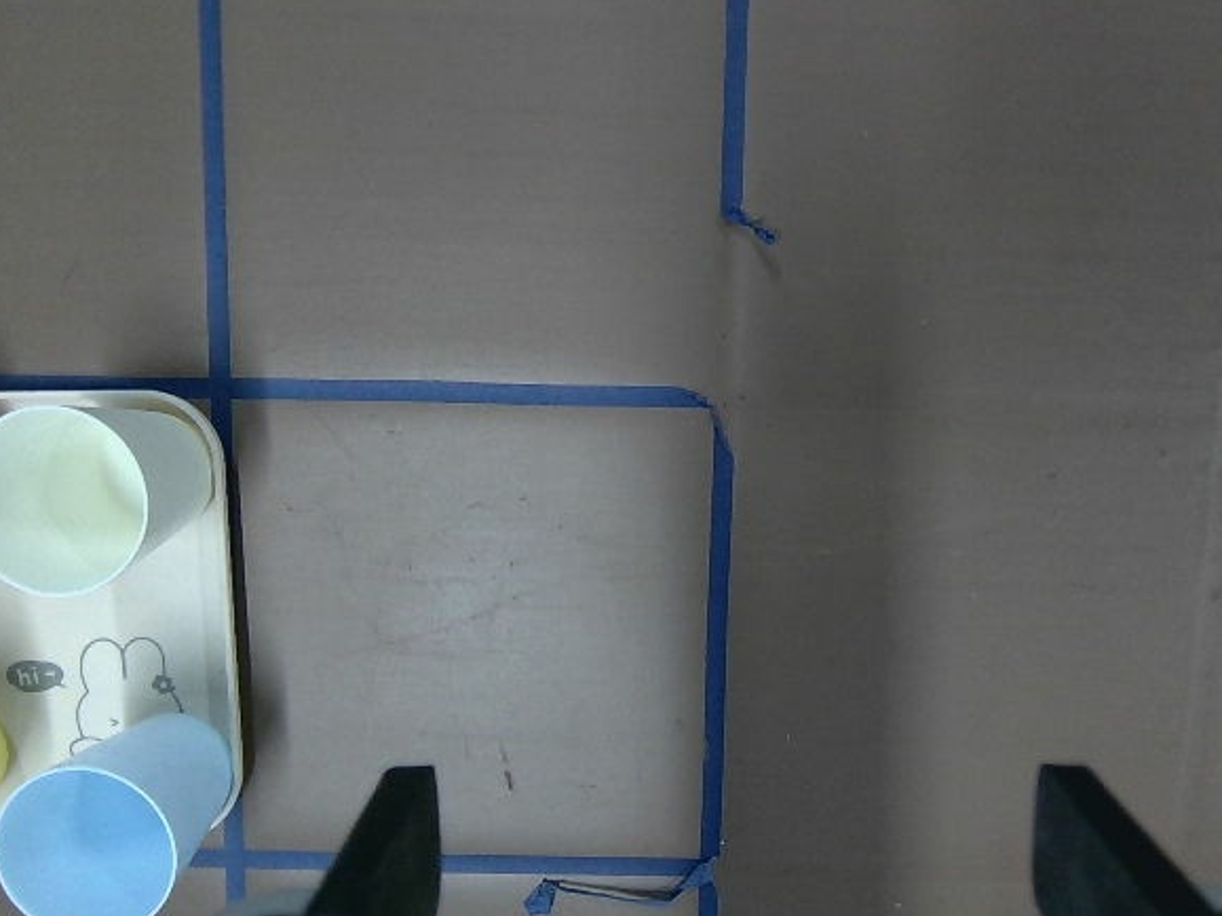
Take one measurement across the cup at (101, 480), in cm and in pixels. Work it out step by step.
True span: about 7.6 cm
Opposite edges: (101, 408), (101, 585)
Span in pixels = 585 - 408 = 177 px
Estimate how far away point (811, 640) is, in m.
0.484
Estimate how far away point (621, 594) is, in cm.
48.1
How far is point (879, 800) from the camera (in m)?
0.495
